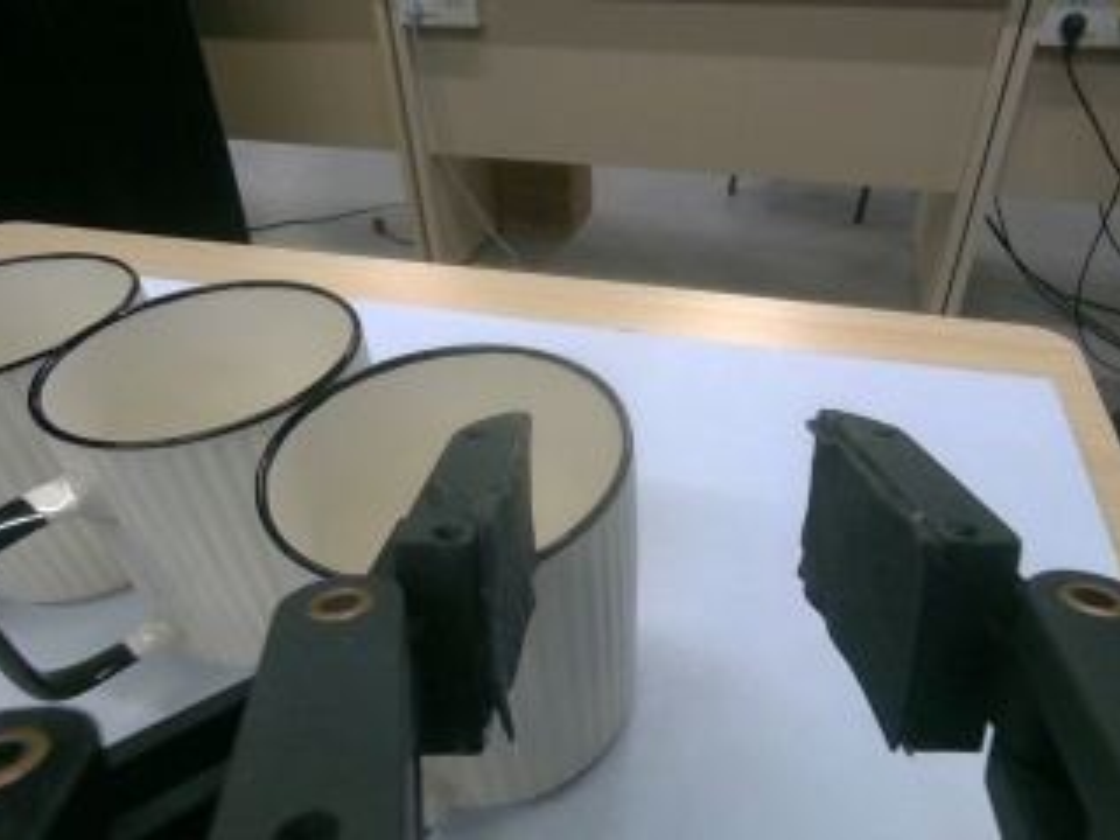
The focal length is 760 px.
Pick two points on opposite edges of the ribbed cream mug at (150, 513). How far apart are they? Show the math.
Physical span ≈ 13.4 cm
Opposite edges: (38, 694), (293, 284)
Span in the image = √((293 - 38)² + (694 - 284)²) = 483 px
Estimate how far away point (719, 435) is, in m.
0.33
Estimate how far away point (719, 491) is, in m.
0.30
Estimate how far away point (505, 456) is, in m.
0.09
